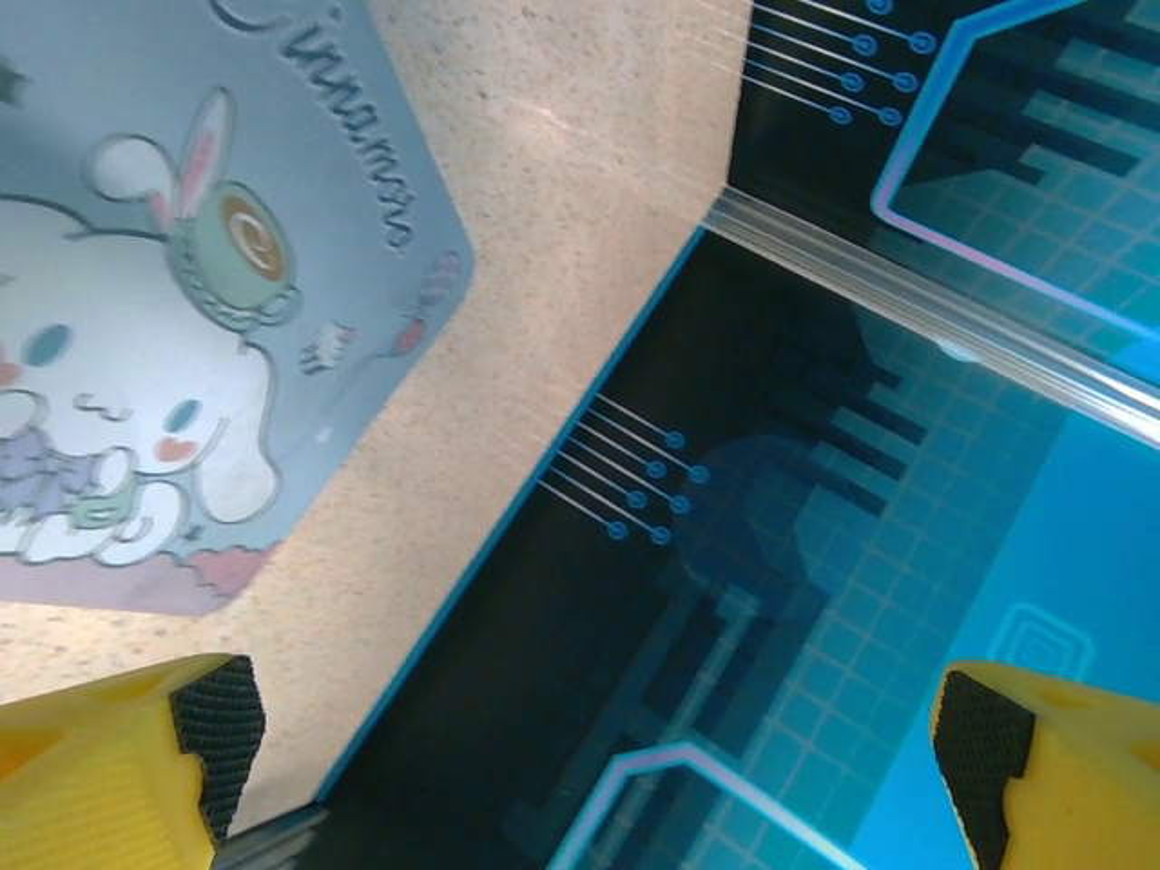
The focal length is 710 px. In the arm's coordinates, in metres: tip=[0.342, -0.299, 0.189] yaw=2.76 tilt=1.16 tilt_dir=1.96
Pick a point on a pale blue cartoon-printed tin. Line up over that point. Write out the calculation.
Pale blue cartoon-printed tin: at (236, 252)
Where the gripper would land: (66, 342)
Offset right in the image ≈ 0.030 m
Offset up in the image ≈ -0.011 m, after correcting for the viewing angle (in raw pixels, the point is above the landing spot)
Image right, in the arm's axes = (cos(yaw), sin(yaw)) = (cos(2.76), sin(2.76)) = (-0.928, 0.372)
Image up, in the arm's axes = (-sin(yaw), cos(yaw)) = (-0.372, -0.928)
Move = offset right × image right + offset up × image up = 0.030 × (-0.928, 0.372) + (-0.011) × (-0.372, -0.928) = (-0.024, 0.021) m
New position = tip + move = (0.342, -0.299) + (-0.024, 0.021) = (0.318, -0.278) m
Length of the move = √((-0.024)² + 0.021²) = 0.032 m
Lined up before the move (within 0.02 m)? 0.032 ≥ 0.02, so no
